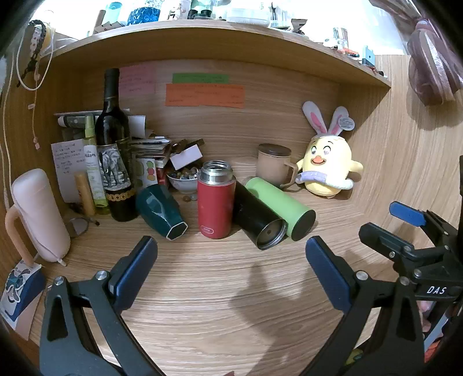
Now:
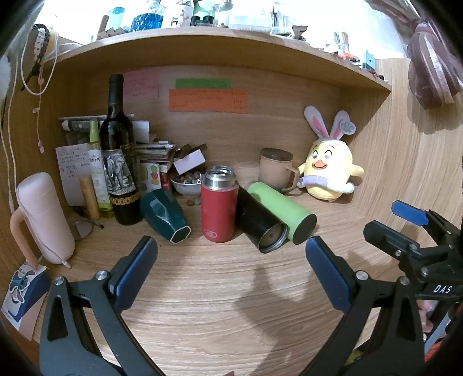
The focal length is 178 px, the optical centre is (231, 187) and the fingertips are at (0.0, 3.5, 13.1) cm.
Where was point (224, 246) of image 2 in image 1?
[221, 242]
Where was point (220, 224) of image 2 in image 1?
[216, 220]
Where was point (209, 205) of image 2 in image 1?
[206, 200]
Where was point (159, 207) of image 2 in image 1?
[155, 203]
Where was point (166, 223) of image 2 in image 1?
[162, 219]
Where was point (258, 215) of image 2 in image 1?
[255, 212]
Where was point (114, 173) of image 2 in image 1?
[109, 168]
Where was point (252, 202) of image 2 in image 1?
[249, 198]
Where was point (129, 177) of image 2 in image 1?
[124, 172]
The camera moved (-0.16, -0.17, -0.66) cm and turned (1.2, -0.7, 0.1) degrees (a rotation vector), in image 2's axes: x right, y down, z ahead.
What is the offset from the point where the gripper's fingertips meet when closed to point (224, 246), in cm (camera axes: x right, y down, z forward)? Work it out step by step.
Same point in image 1: (221, 242)
Lens distortion: small
Corrected for the turn = (221, 242) rotated by (-1.2, 0.7, -0.1) degrees = (223, 246)
Shift in x = 223 - 224 = -1 px, too small to triangulate
Estimated depth ≈ 30.9 cm
Right of the camera ≈ -1.2 cm
Down from the camera ≈ 10.6 cm
Offset = (right, down, depth) - fingertips = (-1.2, 10.6, 30.9) - (0.0, 3.5, 13.1) = (-1.2, 7.1, 17.8) cm
Is that point where the fingertips would close? no
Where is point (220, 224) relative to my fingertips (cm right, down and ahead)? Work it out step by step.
Same point in image 1: (216, 220)
Lens distortion: small
Corrected for the turn = (216, 220) rotated by (-1.2, 0.7, -0.1) degrees = (218, 224)
Shift in x = 218 - 220 = -2 px, too small to triangulate
Estimated depth ≈ 29.4 cm
Right of the camera = (x - centre x) × depth / focal length = (220 - 231) × 29.4 / 178 = -1.8 cm
Down from the camera = (y - centre y) × depth / focal length = (224 - 187) × 29.4 / 178 = 6.1 cm
Offset = (right, down, depth) - fingertips = (-1.8, 6.1, 29.4) - (0.0, 3.5, 13.1) = (-1.8, 2.6, 16.3) cm
Is that point where the fingertips would close? no
